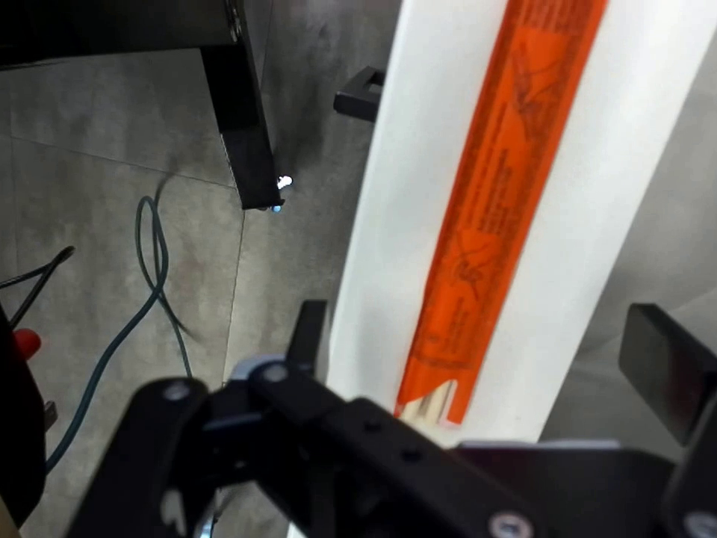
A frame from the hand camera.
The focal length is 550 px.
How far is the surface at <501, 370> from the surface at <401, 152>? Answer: Roughly 8.6 centimeters
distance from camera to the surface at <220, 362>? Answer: Roughly 124.7 centimeters
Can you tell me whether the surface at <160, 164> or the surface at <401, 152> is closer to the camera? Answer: The surface at <401, 152>
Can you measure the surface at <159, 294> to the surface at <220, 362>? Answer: Roughly 20.8 centimeters
